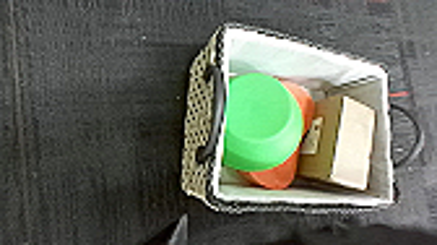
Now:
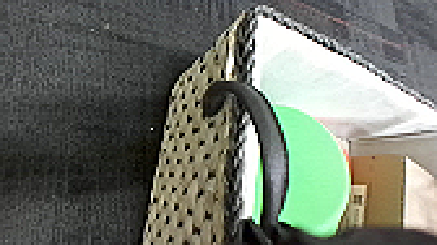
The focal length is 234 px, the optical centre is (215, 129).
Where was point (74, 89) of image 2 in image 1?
[132, 80]
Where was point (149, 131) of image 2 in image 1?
[177, 100]
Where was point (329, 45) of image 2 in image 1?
[274, 34]
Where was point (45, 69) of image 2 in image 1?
[116, 70]
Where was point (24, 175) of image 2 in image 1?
[117, 129]
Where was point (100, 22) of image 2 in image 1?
[138, 36]
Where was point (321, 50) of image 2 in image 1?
[269, 38]
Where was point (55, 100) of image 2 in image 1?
[124, 87]
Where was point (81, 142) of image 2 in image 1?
[141, 109]
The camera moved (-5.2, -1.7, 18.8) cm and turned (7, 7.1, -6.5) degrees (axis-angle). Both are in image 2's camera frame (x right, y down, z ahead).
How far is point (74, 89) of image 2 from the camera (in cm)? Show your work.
Match in image 1: (132, 80)
Lens distortion: small
Without the rotation = (132, 80) rotated by (-7, -7.1, 6.5) degrees = (105, 96)
Parallax in x = 105 - 74 = 31 px
Pixels from centre = 105 - 215 = -110 px
Depth = (focal length * move right - pixels from centre * move ahead) / parallax = (234 * (-5.2) - (-110) * 18.8) / 31 = (-1216.8 - (-2068)) / 31 = 851.2 / 31 = 27.5 cm
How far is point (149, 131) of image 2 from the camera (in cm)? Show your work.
Match in image 1: (177, 100)
Lens distortion: small
Without the rotation = (177, 100) rotated by (-7, -7.1, 6.5) degrees = (149, 122)
Parallax in y = 122 - 131 = -9 px, too small to triangulate
Depth ≈ 30.0 cm
